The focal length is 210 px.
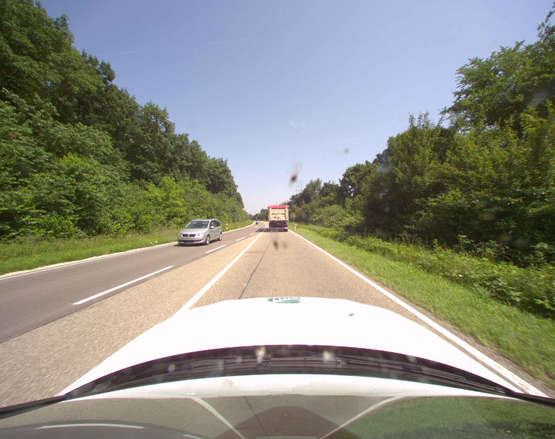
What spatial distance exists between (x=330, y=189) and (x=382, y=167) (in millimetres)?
44481

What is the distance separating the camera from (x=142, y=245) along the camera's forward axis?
12.4 m

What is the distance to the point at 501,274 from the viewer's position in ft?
14.5

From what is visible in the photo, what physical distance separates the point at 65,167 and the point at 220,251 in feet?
34.8

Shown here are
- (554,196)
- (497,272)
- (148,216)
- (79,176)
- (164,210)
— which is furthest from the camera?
(164,210)

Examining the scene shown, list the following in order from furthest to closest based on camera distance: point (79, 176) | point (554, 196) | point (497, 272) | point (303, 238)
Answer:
point (303, 238) > point (79, 176) > point (554, 196) > point (497, 272)

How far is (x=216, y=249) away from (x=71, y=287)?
6.31m

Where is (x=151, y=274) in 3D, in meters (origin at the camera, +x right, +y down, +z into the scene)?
(-3.84, 1.63, 6.14)

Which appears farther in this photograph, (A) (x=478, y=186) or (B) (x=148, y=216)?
(B) (x=148, y=216)

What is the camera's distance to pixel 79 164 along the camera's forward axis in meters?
12.4

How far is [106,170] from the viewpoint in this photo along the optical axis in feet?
56.9

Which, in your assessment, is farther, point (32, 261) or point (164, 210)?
point (164, 210)

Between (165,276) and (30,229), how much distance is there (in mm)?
10030

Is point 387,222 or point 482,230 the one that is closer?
point 482,230

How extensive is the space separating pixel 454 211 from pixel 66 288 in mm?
13711

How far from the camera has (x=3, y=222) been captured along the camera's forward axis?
31.7 feet

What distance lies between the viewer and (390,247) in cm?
923

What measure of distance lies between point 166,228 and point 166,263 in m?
15.6

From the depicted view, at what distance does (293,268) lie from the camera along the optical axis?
677cm

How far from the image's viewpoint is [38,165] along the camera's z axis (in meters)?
13.1

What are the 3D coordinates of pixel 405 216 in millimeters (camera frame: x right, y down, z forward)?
(7677, -106, 12892)

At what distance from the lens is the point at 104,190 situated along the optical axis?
13250 mm

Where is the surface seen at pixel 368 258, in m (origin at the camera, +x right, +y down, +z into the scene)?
(3.15, 1.44, 7.54)
